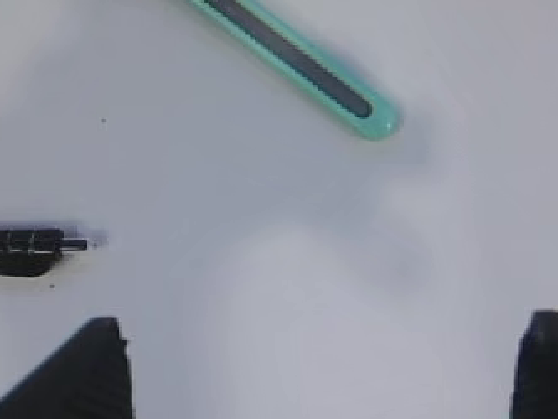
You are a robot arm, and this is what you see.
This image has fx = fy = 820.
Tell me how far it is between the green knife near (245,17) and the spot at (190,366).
About 12.2 cm
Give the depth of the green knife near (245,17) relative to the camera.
About 28.2 cm
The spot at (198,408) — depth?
About 28.9 cm
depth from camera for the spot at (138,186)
About 29.1 cm
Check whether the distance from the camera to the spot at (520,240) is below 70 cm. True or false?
True
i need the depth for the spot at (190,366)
About 28.9 cm
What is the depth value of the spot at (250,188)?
About 29.0 cm
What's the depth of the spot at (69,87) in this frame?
About 29.2 cm
